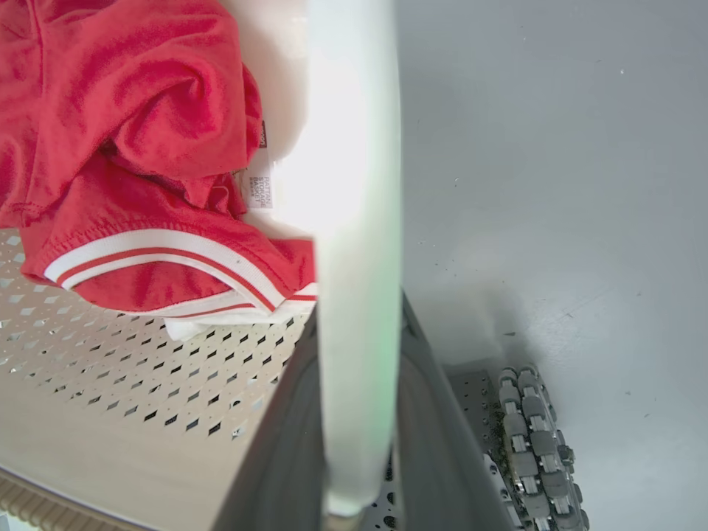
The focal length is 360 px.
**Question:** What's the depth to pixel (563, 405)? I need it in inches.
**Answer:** 20 in.

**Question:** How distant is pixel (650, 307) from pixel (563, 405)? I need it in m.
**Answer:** 0.18 m.

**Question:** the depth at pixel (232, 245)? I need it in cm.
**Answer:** 20 cm.

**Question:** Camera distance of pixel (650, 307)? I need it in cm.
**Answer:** 42 cm.

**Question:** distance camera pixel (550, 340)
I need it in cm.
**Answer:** 48 cm.

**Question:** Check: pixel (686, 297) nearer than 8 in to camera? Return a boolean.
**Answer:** False

